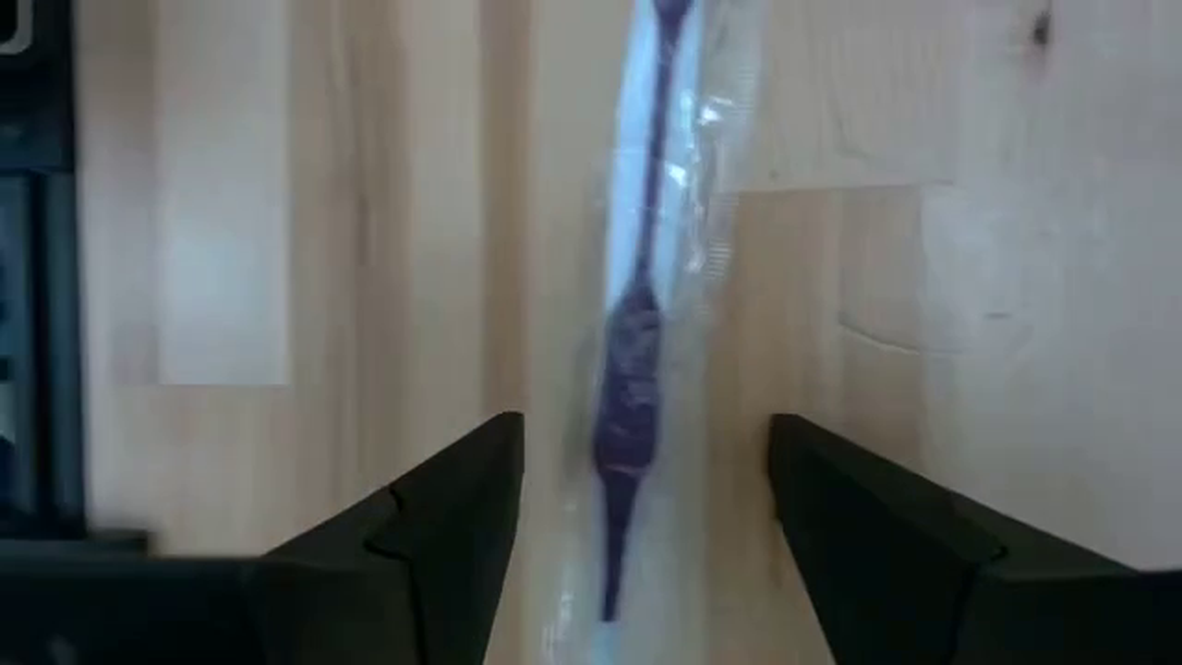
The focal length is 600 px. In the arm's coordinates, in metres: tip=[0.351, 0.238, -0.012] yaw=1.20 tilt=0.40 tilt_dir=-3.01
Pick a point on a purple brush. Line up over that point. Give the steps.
Purple brush: pixel (630, 398)
Where the gripper would land: (649, 436)
Offset right in the picture ≈ -0.003 m
Offset up in the picture ≈ 0.007 m
Picture right, in the arm's axes = (cos(yaw), sin(yaw)) = (cos(1.20), sin(1.20)) = (0.362, 0.932)
Picture up, in the arm's axes = (-sin(yaw), cos(yaw)) = (-0.932, 0.362)
Move = offset right · picture right + offset up · picture up = -0.003 · (0.362, 0.932) + 0.007 · (-0.932, 0.362) = (-0.008, 0.000) m
New position = tip + move = (0.351, 0.238) + (-0.008, 0.000) = (0.343, 0.238) m
Length of the move = √((-0.008)² + 0.000²) = 0.008 m
Lined up to begin with (within 0.02 m)? 0.008 < 0.02, so yes
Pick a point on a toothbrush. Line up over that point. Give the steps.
Toothbrush: pixel (662, 54)
Where the gripper would land: (649, 436)
Offset right in the picture ≈ 0.002 m
Offset up in the picture ≈ 0.065 m
Picture right, in the arm's axes = (cos(yaw), sin(yaw)) = (cos(1.20), sin(1.20)) = (0.362, 0.932)
Picture up, in the arm's axes = (-sin(yaw), cos(yaw)) = (-0.932, 0.362)
Move = offset right · picture right + offset up · picture up = 0.002 · (0.362, 0.932) + 0.065 · (-0.932, 0.362) = (-0.060, 0.025) m
New position = tip + move = (0.351, 0.238) + (-0.060, 0.025) = (0.291, 0.263) m
Length of the move = √((-0.060)² + 0.025²) = 0.065 m
Lined up to begin with (within 0.02 m)? 0.065 ≥ 0.02, so no
